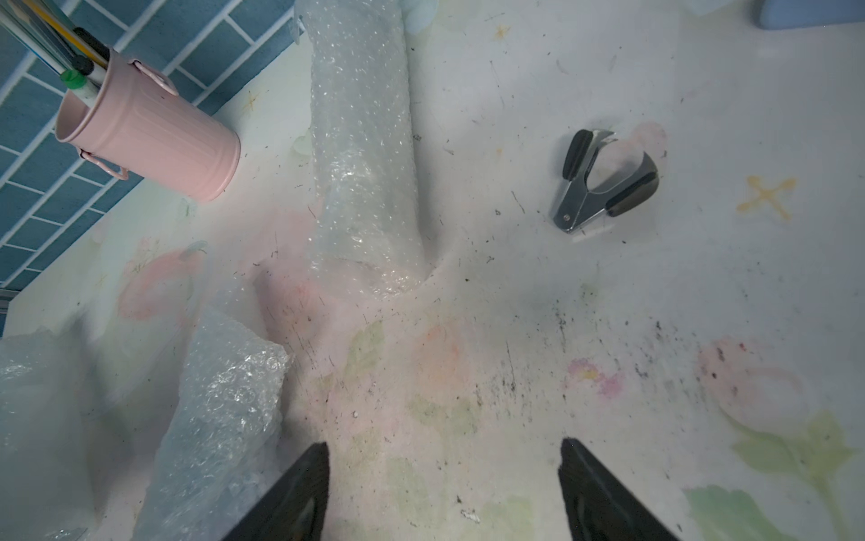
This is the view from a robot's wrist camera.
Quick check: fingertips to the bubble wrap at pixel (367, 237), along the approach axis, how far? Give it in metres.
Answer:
Only counting the approach direction, the bubble wrap at pixel (367, 237) is forward of the fingertip plane by 0.114 m.
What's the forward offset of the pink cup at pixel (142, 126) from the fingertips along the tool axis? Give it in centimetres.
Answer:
The axial distance from the jaws to the pink cup at pixel (142, 126) is 25.1 cm.
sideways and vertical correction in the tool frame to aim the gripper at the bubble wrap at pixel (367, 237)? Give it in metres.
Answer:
The alignment correction needed for the bubble wrap at pixel (367, 237) in the gripper's own frame is 0.043 m to the left and 0.026 m up.
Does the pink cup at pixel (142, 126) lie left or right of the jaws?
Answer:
To line up with the pink cup at pixel (142, 126), the gripper must shift left.
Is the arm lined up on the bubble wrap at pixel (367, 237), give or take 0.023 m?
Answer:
no
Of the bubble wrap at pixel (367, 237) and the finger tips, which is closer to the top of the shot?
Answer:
The bubble wrap at pixel (367, 237) is closer to the top edge than the finger tips.
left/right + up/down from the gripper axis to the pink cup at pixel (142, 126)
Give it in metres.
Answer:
The alignment correction needed for the pink cup at pixel (142, 126) in the gripper's frame is 0.279 m to the left and 0.081 m up.
